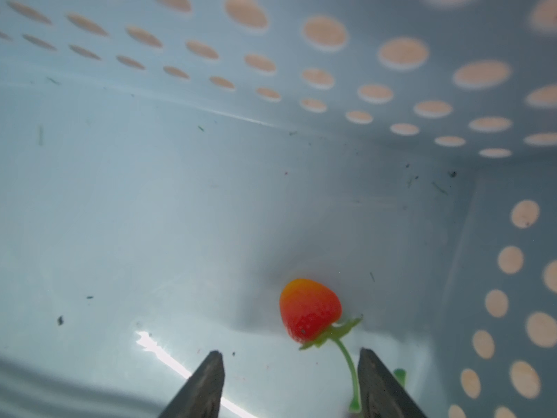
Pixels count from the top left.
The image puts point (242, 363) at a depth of 108 mm.
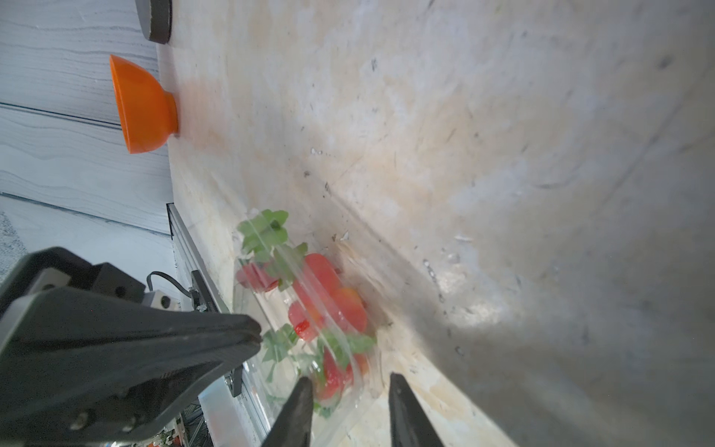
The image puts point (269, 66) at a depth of 150 mm.
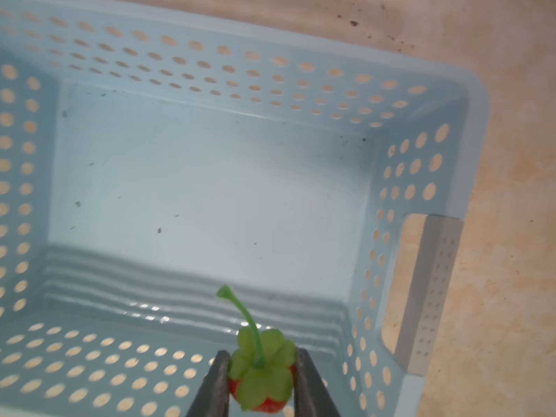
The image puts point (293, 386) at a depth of 83 mm.
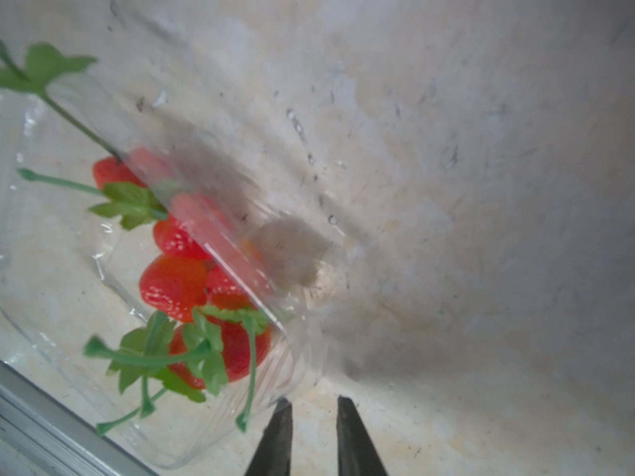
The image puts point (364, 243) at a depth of 84 mm.
